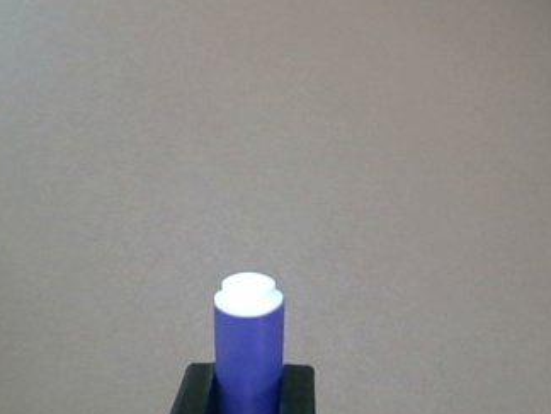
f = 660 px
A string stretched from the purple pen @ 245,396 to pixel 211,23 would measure 310 mm.
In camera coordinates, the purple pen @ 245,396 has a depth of 150 mm.
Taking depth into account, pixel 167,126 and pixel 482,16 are 218 mm apart.
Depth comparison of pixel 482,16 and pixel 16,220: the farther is pixel 482,16.
